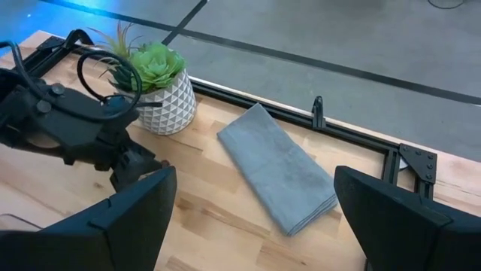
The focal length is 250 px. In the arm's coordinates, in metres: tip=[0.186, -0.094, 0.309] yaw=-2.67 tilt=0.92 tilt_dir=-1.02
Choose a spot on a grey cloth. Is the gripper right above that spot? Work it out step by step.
Grey cloth: pixel (289, 181)
Going straight down, the gripper lands at: (268, 256)
Gap right in the picture ≈ 0.045 m
Gap up in the picture ≈ 0.121 m
Picture right, in the arm's axes = (cos(yaw), sin(yaw)) = (cos(-2.67), sin(-2.67)) = (-0.891, -0.454)
Picture up, in the arm's axes = (-sin(yaw), cos(yaw)) = (0.454, -0.891)
Move = gap right * picture right + gap up * picture up = 0.045 * (-0.891, -0.454) + 0.121 * (0.454, -0.891) = (0.015, -0.128) m
New position = tip + move = (0.186, -0.094) + (0.015, -0.128) = (0.201, -0.222) m
Length of the move = sqrt(0.015^2 + (-0.128)^2) = 0.129 m
Lined up (within 0.02 m)? 0.129 >= 0.02, so no
